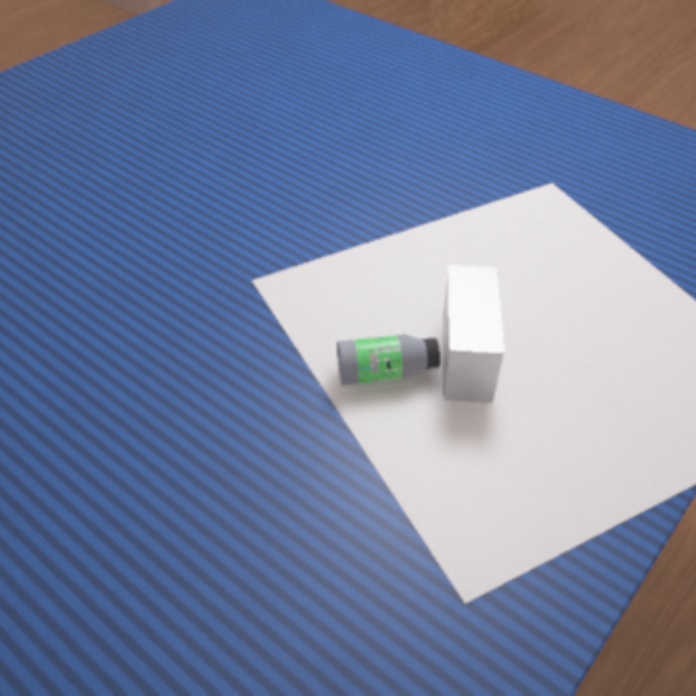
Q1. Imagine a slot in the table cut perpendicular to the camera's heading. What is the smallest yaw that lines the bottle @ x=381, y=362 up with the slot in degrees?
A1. 9

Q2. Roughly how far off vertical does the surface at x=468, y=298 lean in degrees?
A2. 90

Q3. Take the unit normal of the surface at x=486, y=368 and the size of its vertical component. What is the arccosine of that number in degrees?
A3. 90

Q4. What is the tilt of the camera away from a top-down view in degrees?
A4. 44

